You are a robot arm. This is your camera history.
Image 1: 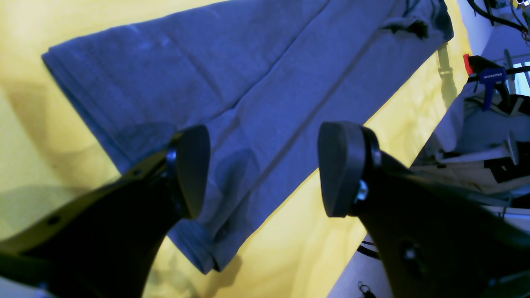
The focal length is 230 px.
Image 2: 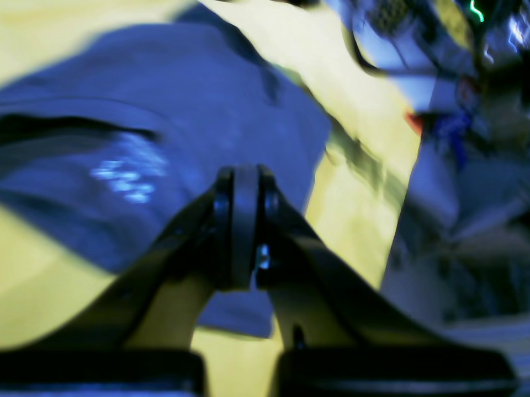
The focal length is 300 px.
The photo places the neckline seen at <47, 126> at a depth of 17.4cm.
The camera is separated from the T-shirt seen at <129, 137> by 20.5cm.
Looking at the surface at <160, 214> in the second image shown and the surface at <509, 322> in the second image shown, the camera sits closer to the surface at <160, 214> in the second image shown.
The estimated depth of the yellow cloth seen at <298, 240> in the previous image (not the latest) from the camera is 21.4cm.
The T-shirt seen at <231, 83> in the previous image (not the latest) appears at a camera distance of 17.5cm.
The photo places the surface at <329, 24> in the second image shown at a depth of 56.6cm.
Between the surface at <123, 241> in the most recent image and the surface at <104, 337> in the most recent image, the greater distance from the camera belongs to the surface at <123, 241> in the most recent image.
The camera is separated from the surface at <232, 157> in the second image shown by 26.3cm.
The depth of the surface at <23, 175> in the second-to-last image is 11.0cm.
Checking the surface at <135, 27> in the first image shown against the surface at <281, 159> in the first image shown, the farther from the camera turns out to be the surface at <281, 159> in the first image shown.
